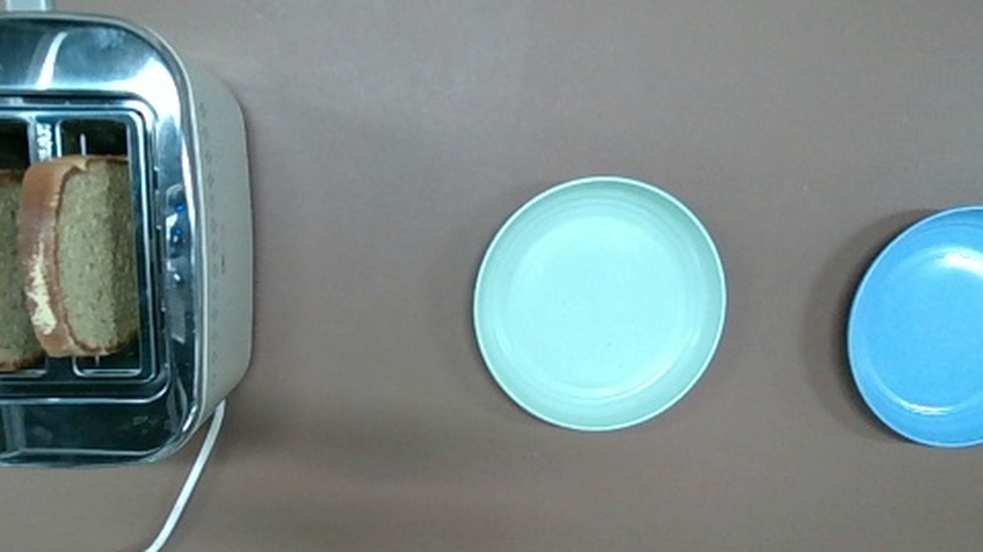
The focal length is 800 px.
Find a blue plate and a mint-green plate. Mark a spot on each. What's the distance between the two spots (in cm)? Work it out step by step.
Blue plate: at (965, 327), depth ≈ 65.5 cm
Mint-green plate: at (600, 304), depth ≈ 63.6 cm
Difference across the image ≈ 30.9 cm
Depth difference = 65.5 - 63.6 = 1.9 cm
Distance = √(difference across the image² + depth difference²) = √(30.9² + 1.9²) = 31.0 cm
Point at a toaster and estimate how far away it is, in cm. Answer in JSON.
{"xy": [212, 230], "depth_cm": 46.3}
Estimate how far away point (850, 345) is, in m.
0.639
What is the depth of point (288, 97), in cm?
59.9
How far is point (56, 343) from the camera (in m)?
0.402
